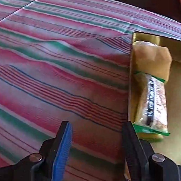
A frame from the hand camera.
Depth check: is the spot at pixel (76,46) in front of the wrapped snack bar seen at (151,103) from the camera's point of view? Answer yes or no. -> No.
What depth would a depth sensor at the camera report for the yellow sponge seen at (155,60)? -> ~25.4 cm.
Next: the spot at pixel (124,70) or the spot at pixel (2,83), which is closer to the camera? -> The spot at pixel (2,83).
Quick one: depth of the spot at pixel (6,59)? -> ~30.0 cm.
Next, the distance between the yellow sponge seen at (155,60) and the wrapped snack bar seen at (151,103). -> ~7.4 cm.
